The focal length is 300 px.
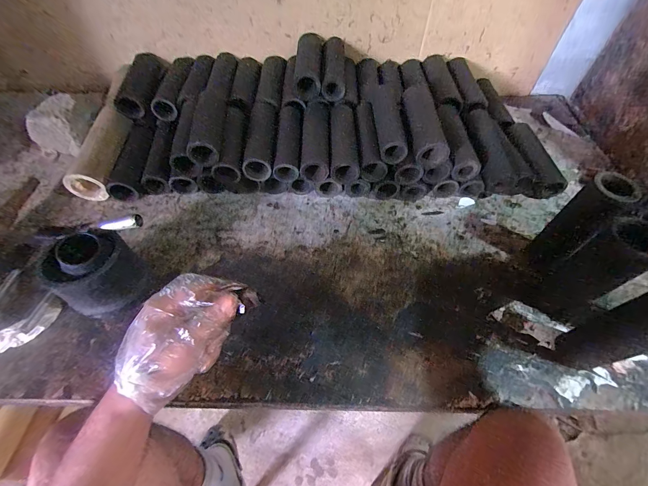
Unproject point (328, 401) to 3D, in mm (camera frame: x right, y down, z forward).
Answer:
(7, 216, 413)

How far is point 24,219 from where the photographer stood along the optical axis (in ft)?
1.90

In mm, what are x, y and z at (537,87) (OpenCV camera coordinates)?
(557, -406, 795)

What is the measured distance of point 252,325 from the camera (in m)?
0.47

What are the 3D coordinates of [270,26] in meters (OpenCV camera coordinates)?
(-0.124, -0.499, 0.701)

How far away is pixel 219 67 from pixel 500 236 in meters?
0.72

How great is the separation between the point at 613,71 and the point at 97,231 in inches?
41.40

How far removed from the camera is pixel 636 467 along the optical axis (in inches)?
28.37

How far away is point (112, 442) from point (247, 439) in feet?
2.16

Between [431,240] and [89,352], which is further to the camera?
[431,240]

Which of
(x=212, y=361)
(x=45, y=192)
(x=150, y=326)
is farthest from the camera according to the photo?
(x=45, y=192)

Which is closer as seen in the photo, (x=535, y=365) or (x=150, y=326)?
(x=150, y=326)

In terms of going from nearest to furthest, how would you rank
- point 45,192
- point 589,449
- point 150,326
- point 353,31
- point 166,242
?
point 150,326 < point 166,242 < point 45,192 < point 353,31 < point 589,449

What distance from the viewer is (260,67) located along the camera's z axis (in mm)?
740

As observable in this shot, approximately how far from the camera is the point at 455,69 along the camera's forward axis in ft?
2.36

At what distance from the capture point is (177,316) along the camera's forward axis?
0.909ft

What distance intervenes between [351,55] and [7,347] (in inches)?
33.34

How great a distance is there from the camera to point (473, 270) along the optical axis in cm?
53.2

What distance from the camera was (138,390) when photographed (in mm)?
265

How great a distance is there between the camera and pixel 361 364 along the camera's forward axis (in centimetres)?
43.9

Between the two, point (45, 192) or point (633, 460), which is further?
point (633, 460)

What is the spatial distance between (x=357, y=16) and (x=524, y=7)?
0.37m

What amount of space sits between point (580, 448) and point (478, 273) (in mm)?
657
